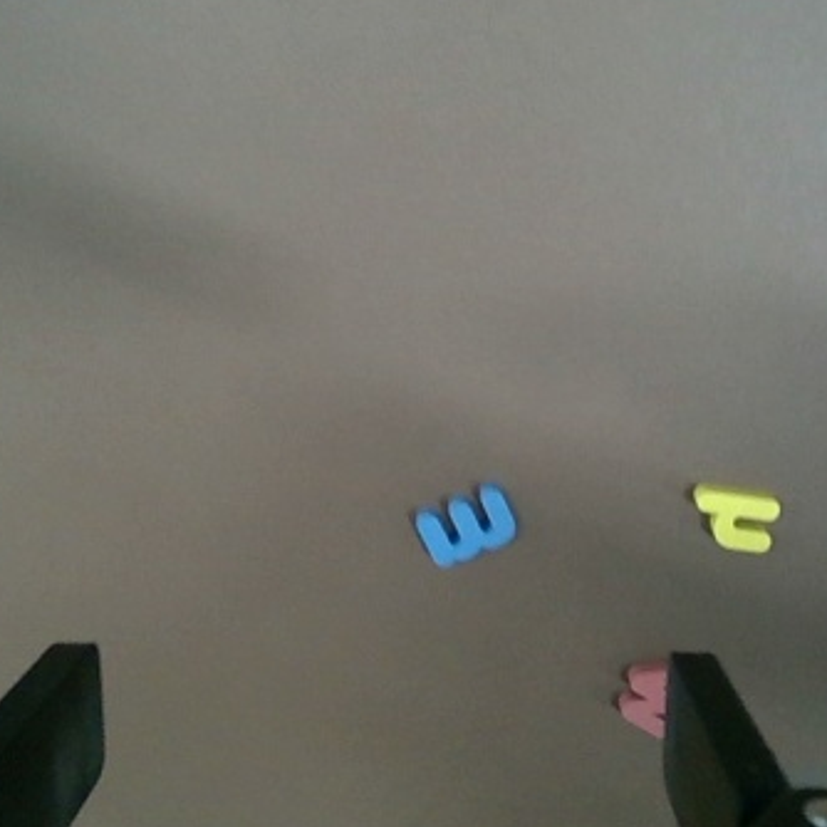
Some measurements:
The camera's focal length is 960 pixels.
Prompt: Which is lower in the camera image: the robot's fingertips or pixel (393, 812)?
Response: pixel (393, 812)

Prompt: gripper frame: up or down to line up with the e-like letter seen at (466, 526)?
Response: down

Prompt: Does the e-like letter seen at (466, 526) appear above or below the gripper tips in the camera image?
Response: above

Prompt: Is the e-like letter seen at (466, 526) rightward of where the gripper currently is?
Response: yep

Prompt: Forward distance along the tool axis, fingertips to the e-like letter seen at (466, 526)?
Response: about 22.0cm

